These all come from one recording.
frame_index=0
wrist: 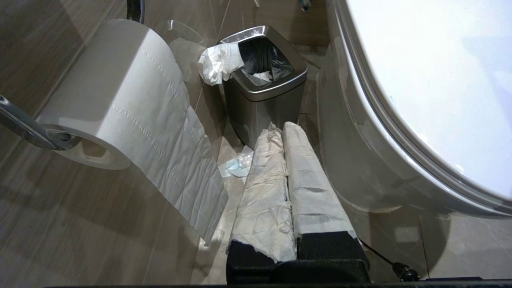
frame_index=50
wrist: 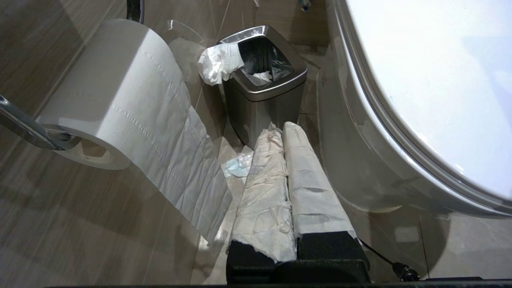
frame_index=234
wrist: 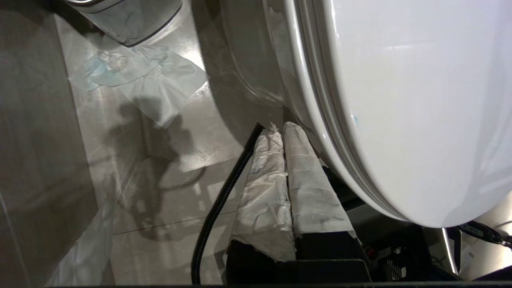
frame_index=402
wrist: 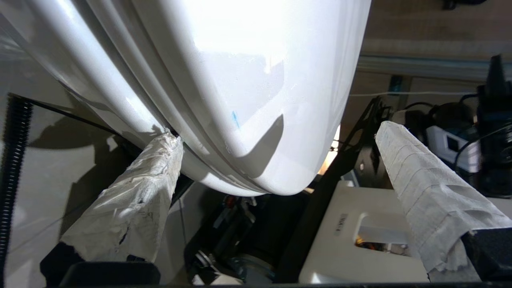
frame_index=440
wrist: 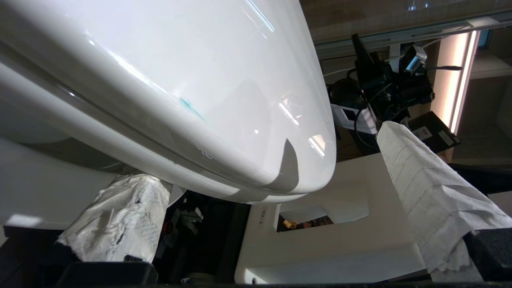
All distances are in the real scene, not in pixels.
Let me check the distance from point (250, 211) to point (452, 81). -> 160.9 centimetres
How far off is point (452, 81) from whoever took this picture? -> 146.2 centimetres
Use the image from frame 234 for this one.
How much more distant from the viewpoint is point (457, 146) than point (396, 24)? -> 5.5 centimetres
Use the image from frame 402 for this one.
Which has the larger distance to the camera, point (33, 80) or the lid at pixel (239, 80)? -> point (33, 80)
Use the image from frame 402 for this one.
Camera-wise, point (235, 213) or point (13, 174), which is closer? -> point (13, 174)
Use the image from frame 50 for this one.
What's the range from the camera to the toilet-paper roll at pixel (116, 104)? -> 17.6 centimetres
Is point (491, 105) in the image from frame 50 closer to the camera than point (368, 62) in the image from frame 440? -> yes
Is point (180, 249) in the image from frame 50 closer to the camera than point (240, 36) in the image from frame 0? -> yes
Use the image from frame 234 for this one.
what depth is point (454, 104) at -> 24.2 centimetres
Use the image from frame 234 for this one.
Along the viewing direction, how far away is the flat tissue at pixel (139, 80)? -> 57.0 centimetres
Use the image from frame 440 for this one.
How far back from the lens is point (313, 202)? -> 40.8 centimetres
